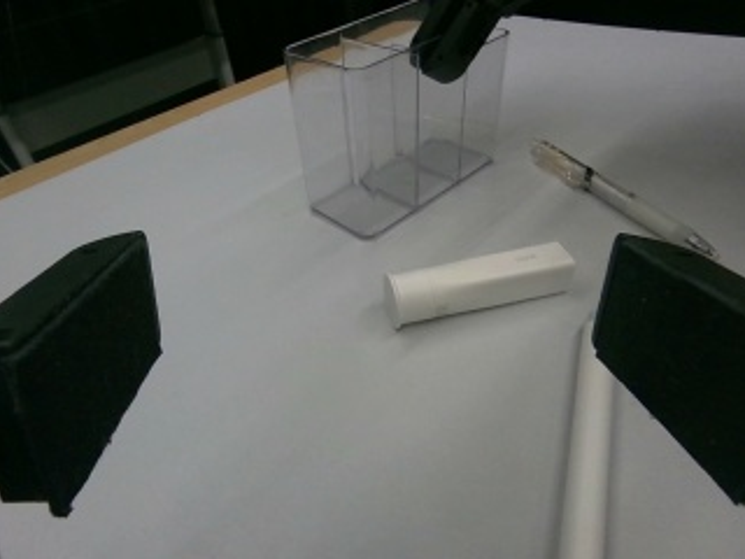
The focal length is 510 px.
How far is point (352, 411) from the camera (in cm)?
21.5
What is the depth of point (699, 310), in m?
0.073
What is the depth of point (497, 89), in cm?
32.1
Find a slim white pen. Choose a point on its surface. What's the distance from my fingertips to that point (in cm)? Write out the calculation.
Where the fingertips would meet: at (384, 288), depth ≈ 11.2 cm
Slim white pen: at (587, 462), depth ≈ 17.4 cm
Ahead = object depth - fingertip depth = 17.4 - 11.2 = 6.2 cm
Right of the fingertips ≈ 7.6 cm
Down from the fingertips ≈ 6.1 cm
Distance = sqrt(ahead^2 + right^2 + down^2) = sqrt(6.2^2 + 7.6^2 + 6.1^2) = 11.6 cm
